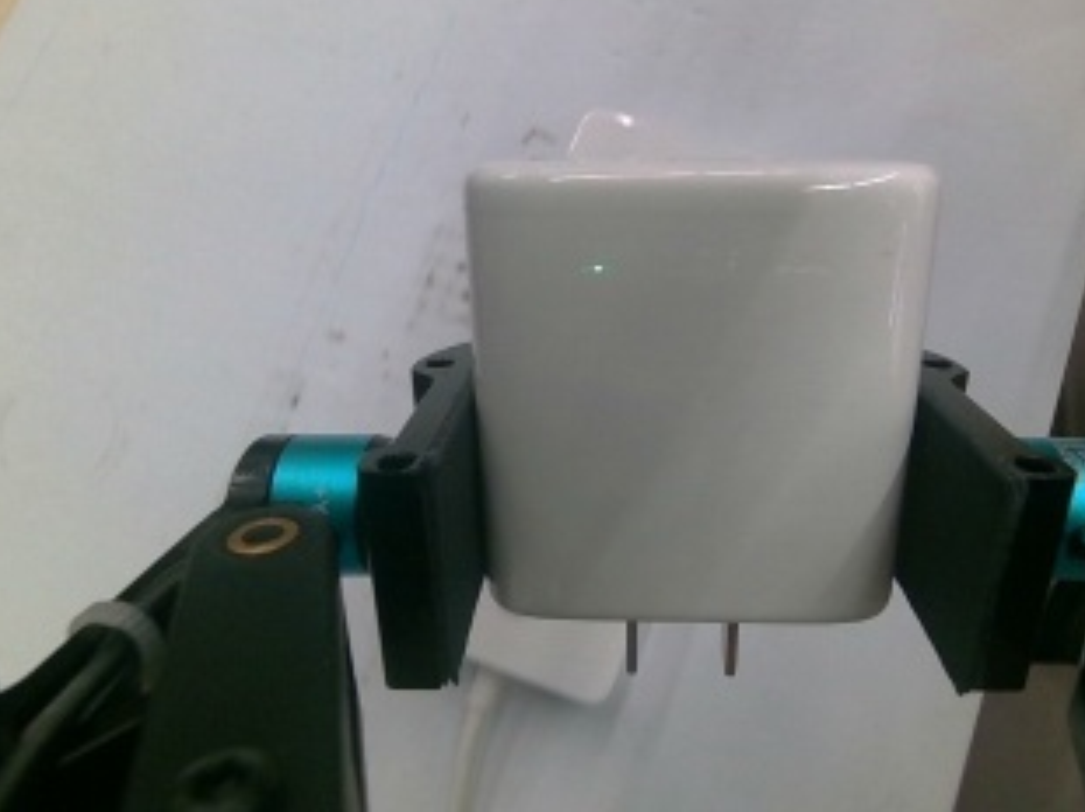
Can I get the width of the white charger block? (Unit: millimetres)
49 millimetres or so.

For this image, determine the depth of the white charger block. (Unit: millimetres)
About 80 millimetres from the camera.

